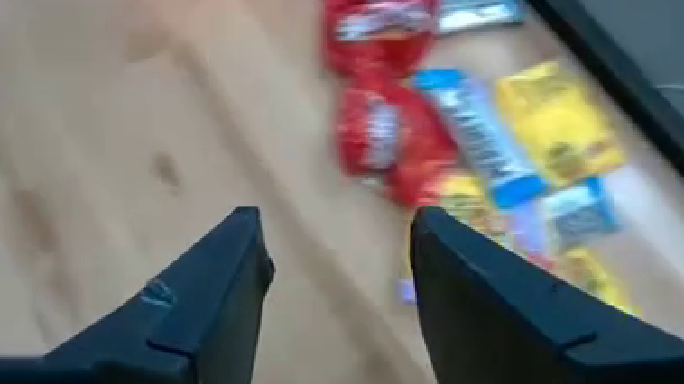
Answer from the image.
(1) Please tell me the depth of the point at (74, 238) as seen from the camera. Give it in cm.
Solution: 27.3 cm
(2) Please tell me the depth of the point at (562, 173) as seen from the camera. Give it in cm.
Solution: 35.1 cm
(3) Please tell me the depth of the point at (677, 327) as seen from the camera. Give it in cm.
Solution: 34.1 cm
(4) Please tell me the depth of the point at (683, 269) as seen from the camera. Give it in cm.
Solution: 35.7 cm
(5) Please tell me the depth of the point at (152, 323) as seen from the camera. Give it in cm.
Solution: 6.4 cm
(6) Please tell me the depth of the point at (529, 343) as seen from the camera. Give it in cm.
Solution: 7.0 cm
